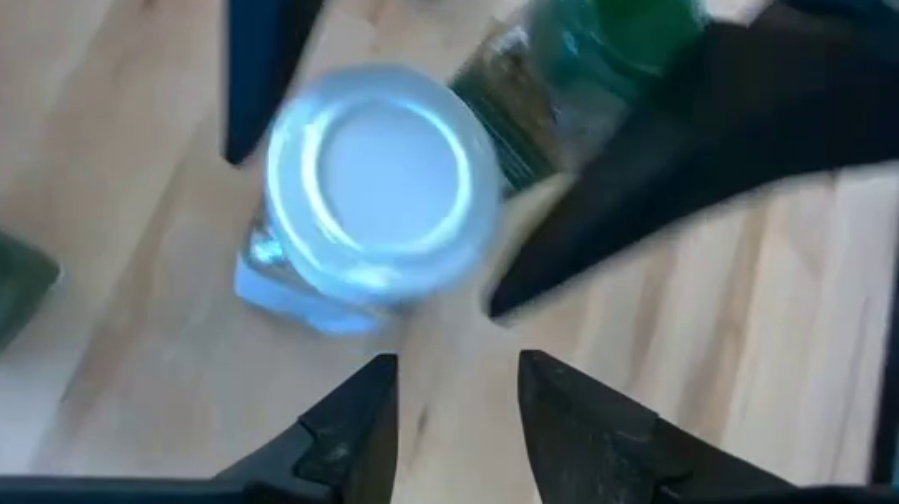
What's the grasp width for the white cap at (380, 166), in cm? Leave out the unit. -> 4.3
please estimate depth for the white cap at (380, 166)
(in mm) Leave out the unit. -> 96
